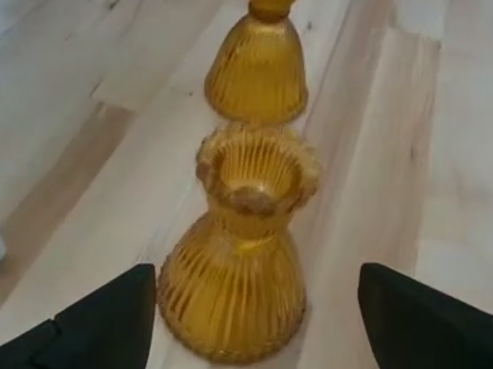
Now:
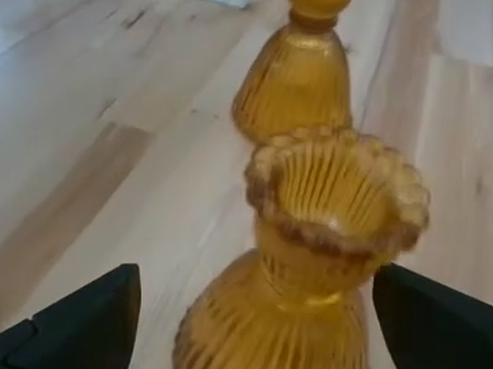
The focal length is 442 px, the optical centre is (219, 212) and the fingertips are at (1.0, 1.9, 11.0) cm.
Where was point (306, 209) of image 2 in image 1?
[241, 180]
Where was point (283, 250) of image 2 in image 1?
[225, 211]
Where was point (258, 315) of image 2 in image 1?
[215, 258]
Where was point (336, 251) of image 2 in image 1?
[252, 212]
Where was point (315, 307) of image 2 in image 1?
[254, 247]
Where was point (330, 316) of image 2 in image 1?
[267, 251]
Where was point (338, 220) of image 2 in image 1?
[265, 187]
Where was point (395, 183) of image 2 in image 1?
[302, 161]
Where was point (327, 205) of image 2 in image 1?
[258, 176]
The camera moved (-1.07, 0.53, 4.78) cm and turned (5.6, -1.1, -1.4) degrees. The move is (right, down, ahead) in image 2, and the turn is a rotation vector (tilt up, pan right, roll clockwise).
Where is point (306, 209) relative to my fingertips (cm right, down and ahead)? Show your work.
In image 1: (241, 180)
Lens distortion: small
Corrected for the turn = (241, 180) rotated by (-5.6, 1.1, 1.4) degrees = (250, 224)
Shift in x = 250 - 306 = -56 px
Pixels from centre = 250 - 219 = 31 px
Depth = (focal length * move right - pixels from centre * move ahead) / shift = (442 * (-1.07) - 31 * 4.78) / (-56) = (-472.94 - 148.18) / (-56) = -621.12 / (-56) = 11.1 cm
Right of the camera = (x - centre x) * depth / focal length = (306 - 219) * 11.1 / 442 = 2.2 cm
Down from the camera = (y - centre y) * depth / focal length = (209 - 212) * 11.1 / 442 = -0.1 cm
From the fingertips = (right, down, depth) - fingertips = (2.2, -0.1, 11.1) - (1.0, 1.9, 11.0) = (1.2, -2.0, 0.1) cm
Would closing now pinch that exact spot? no
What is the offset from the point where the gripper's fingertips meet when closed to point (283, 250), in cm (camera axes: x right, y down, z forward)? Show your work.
In image 1: (225, 211)
Lens distortion: small
Corrected for the turn = (225, 211) rotated by (-5.6, 1.1, 1.4) degrees = (233, 255)
Shift in x = 233 - 283 = -50 px
Pixels from centre = 233 - 219 = 14 px
Depth = (focal length * move right - pixels from centre * move ahead) / shift = (442 * (-1.07) - 14 * 4.78) / (-50) = (-472.94 - 66.92) / (-50) = -539.86 / (-50) = 10.8 cm
Right of the camera = (x - centre x) * depth / focal length = (283 - 219) * 10.8 / 442 = 1.6 cm
Down from the camera = (y - centre y) * depth / focal length = (250 - 212) * 10.8 / 442 = 0.9 cm
From the fingertips = (right, down, depth) - fingertips = (1.6, 0.9, 10.8) - (1.0, 1.9, 11.0) = (0.6, -1.0, -0.2) cm
Would closing now pinch that exact spot? yes
